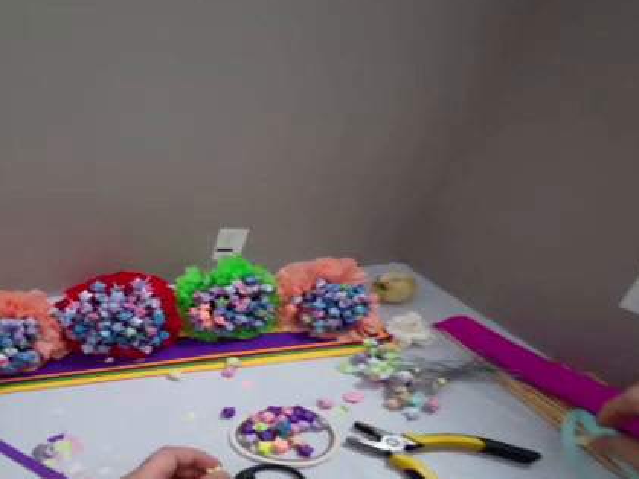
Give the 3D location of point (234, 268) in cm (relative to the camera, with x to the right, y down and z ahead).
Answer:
(-9.1, 3.9, 51.2)

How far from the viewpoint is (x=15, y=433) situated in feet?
1.086

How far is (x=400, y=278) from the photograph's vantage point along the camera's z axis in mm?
663

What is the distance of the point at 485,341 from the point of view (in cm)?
60.3

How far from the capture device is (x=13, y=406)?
0.360 metres

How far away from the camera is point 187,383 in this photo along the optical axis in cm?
43.7

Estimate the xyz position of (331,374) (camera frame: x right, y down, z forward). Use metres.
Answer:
(0.014, 0.186, 0.492)

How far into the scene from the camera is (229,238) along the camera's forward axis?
62.6 centimetres

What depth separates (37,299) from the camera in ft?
1.363

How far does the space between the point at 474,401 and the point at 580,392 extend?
116 millimetres

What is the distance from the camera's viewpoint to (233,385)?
44.5 centimetres

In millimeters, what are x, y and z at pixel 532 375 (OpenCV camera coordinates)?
(224, 197, 552)

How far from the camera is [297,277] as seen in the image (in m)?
0.544
